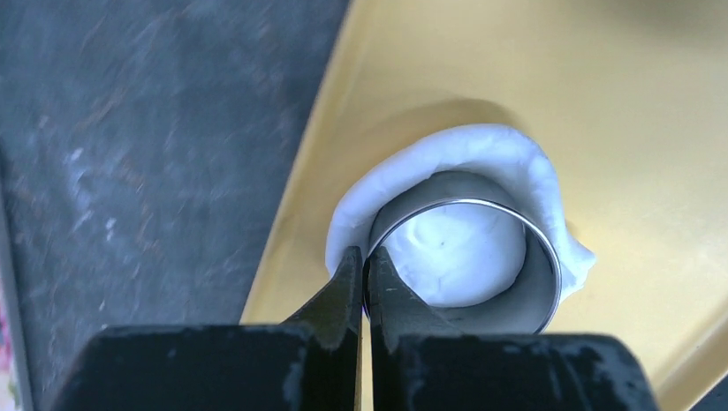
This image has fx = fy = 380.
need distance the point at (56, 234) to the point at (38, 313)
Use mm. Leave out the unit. 48
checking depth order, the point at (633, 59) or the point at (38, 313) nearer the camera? point at (633, 59)
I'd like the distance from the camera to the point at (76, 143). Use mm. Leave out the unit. 153
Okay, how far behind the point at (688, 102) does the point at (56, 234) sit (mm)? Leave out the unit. 31
